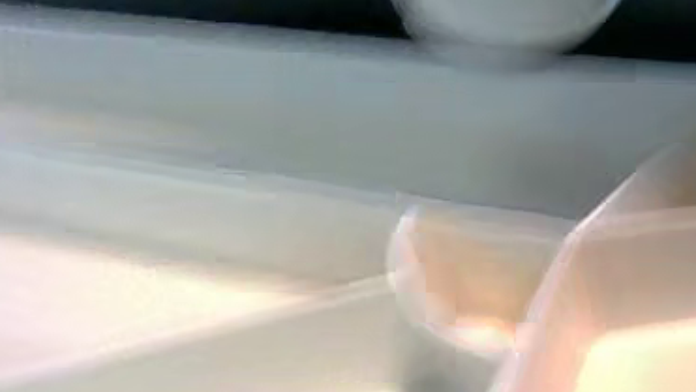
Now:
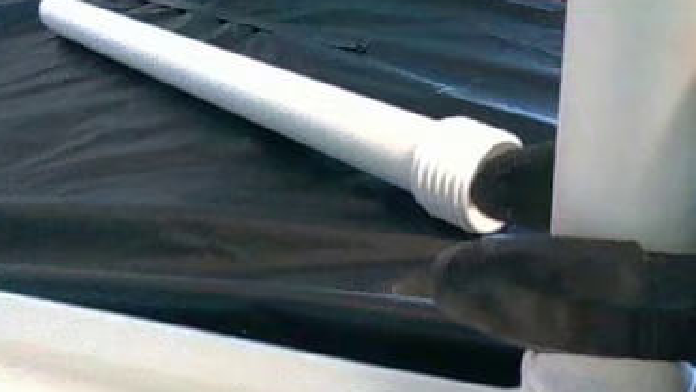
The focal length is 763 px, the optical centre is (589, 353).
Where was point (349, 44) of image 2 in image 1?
out of view
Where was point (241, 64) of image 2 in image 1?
out of view
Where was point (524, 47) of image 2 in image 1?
out of view
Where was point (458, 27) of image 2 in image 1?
out of view
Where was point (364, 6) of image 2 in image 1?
out of view
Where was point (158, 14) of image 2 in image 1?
out of view
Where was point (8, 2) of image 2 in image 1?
out of view
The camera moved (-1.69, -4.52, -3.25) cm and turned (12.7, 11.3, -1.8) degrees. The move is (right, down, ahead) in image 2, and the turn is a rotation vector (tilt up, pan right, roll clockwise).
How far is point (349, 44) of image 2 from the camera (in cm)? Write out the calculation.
In image 1: out of view, so can't triangulate
Depth by eye ≈ 45.6 cm
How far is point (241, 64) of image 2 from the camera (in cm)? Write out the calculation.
In image 1: out of view, so can't triangulate
Depth by eye ≈ 34.7 cm
